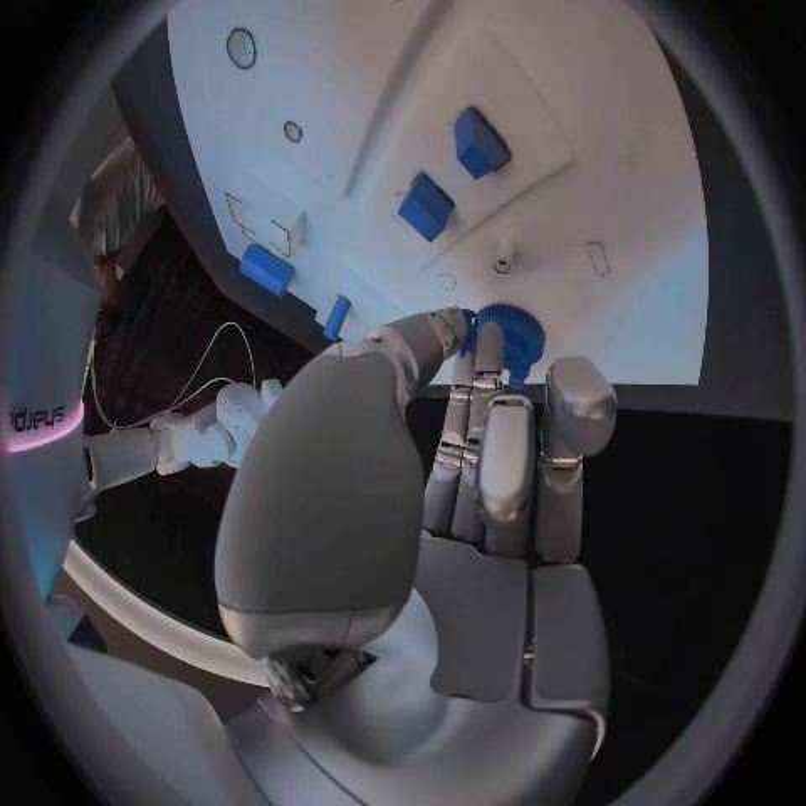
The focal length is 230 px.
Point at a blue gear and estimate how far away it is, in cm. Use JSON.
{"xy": [509, 333], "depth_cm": 16.1}
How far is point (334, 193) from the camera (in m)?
0.12
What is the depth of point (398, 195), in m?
0.10
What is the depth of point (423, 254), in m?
0.14
